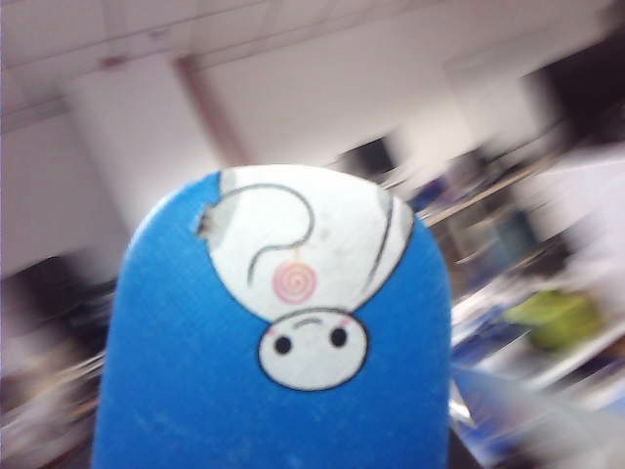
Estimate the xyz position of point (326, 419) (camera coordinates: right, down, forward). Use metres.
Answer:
(0.001, 0.031, 0.073)

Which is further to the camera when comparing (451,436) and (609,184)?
(609,184)

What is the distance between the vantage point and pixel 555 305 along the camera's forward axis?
3.017 feet

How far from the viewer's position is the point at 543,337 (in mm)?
884

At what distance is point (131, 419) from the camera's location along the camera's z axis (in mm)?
71

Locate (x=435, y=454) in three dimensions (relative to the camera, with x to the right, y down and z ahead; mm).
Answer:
(20, 37, 75)

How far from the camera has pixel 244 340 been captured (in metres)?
0.074

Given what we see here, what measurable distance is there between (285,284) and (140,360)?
0.026 m

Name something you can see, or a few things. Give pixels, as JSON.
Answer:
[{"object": "glasses case", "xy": [278, 342]}]

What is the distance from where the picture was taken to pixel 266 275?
7.6 centimetres

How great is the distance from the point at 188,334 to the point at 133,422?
16 millimetres

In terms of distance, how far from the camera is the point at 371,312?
0.077 meters

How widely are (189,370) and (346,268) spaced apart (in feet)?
0.101

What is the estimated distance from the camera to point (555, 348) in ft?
2.894

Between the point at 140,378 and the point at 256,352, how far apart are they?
19 millimetres

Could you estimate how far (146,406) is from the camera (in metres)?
0.071

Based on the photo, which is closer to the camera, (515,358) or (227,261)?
(227,261)

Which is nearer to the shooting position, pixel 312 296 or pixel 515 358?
pixel 312 296
